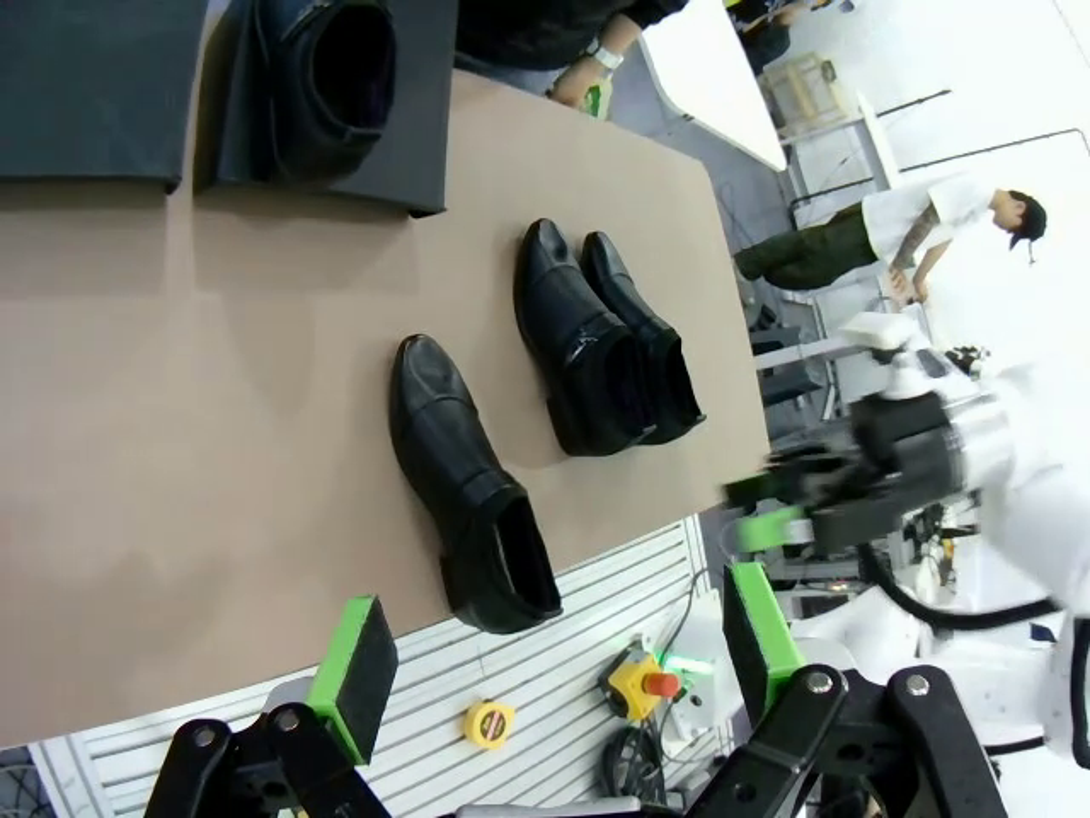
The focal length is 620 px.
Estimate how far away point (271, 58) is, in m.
0.368
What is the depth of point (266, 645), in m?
0.418
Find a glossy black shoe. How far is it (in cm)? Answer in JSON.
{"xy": [498, 571], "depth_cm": 48.0}
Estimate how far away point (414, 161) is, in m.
0.503
